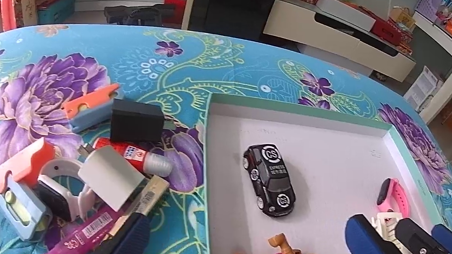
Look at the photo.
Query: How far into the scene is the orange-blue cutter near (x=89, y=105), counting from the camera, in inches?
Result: 7.9in
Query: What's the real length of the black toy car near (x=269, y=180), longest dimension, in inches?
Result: 2.7in
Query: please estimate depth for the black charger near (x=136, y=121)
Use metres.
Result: 0.192m
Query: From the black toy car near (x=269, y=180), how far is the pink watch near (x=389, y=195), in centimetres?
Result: 15.7cm
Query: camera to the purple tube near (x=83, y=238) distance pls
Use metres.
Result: 0.135m
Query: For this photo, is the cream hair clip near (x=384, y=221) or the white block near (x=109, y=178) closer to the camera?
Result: the white block
